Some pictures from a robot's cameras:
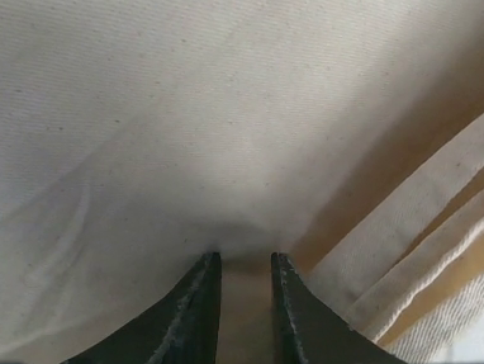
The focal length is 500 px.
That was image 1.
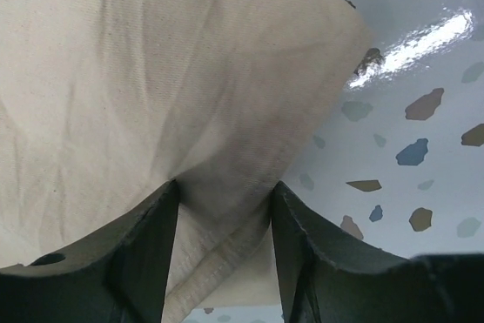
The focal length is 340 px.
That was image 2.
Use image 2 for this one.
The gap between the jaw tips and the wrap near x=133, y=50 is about 2.9 in.
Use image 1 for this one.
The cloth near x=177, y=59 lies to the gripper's left.
